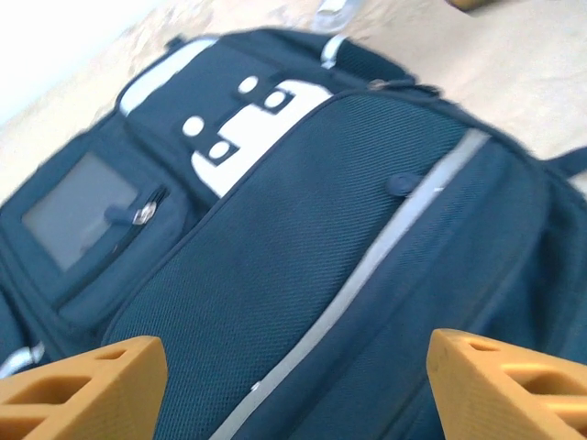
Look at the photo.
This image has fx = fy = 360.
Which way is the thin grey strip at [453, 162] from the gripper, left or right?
Right
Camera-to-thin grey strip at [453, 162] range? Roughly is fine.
18 cm
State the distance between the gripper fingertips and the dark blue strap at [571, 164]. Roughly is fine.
30 cm
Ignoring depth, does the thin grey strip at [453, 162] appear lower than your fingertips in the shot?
No
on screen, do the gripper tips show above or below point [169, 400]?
Above
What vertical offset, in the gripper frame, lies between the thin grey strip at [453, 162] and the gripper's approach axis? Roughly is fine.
2 cm up
